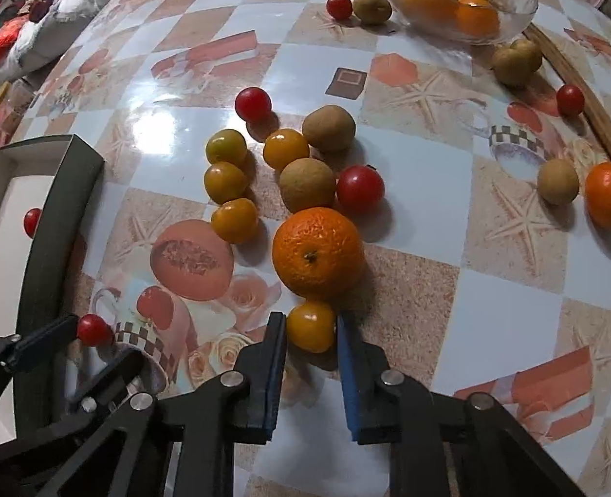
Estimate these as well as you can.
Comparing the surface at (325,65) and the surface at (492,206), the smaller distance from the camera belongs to the surface at (492,206).
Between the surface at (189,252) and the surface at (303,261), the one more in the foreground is the surface at (303,261).
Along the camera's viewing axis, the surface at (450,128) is 143 mm out.
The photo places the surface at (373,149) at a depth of 147 mm.
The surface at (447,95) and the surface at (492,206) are 74 mm apart.
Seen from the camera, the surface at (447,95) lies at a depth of 148 mm.
